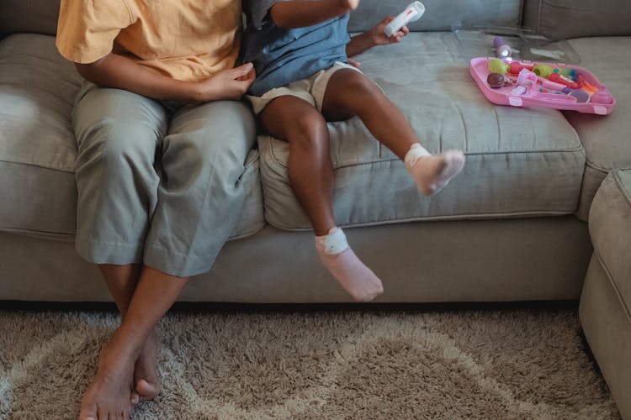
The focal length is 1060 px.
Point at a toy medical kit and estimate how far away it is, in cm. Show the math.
Pixel: (542, 86)
Opposite edges: (471, 72), (614, 99)
Apparent size = √((614 - 471)² + (99 - 72)²) = 146 px
Physical size ≈ 31.8 cm
Depth = focal length × physical size / apparent size = 1060 × 31.8 / 146 = 230.9 cm
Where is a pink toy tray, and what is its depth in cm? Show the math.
Pixel: (539, 97)
Opposite edges: (474, 79), (615, 102)
Apparent size = √((615 - 474)² + (102 - 79)²) = 143 px
Physical size ≈ 30.5 cm
Depth = focal length × physical size / apparent size = 1060 × 30.5 / 143 = 226.1 cm
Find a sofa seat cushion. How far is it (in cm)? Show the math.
Pixel: (440, 121)
Opposite edges: (261, 156), (579, 141)
Apparent size = √((579 - 261)² + (156 - 141)²) = 318 px
Physical size ≈ 65.2 cm
Depth = focal length × physical size / apparent size = 1060 × 65.2 / 318 = 217.3 cm
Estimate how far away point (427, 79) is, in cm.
237.7
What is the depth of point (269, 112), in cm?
222.3
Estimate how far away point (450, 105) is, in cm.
224.9
